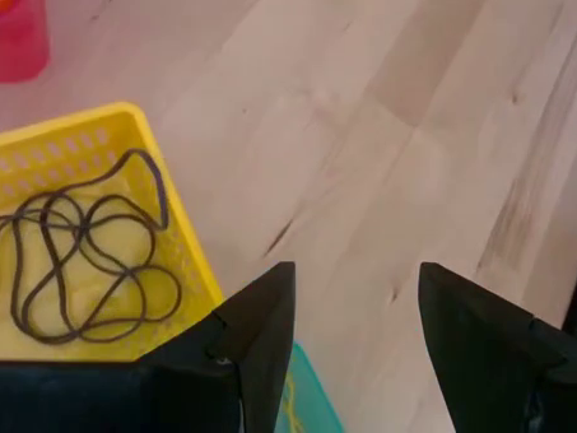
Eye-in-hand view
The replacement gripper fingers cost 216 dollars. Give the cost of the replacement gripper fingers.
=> 216 dollars
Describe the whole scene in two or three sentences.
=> A yellow plastic basket holding a tangled dark cord sits on a light wooden surface, with part of a red object at the top left and a teal object at the bottom. Two black gripper fingers reach in from the lower edge, with an empty stretch of the surface between and beyond them.
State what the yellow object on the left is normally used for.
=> Holding or storing small items
On which side, left or right, of the fingers is the yellow basket at column 171, row 198?
=> Left.
if the hand moves 1.7 inches straight ahead, does it still fall short of the yellow basket at column 171, row 198
True or false?
=> True.
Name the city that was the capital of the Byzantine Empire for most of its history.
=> Constantinople
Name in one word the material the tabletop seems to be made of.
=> Wood
